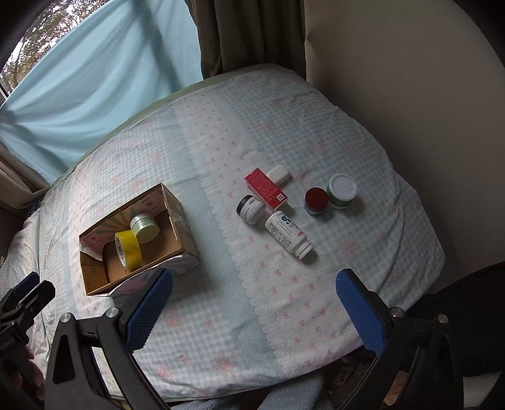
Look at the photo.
If the robot picked up the small jar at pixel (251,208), would it need to carry it left or right to reach the cardboard box at pixel (95,255)?
1: right
2: left
2
Quick one: the small jar narrower than 8 cm?
1: No
2: Yes
2
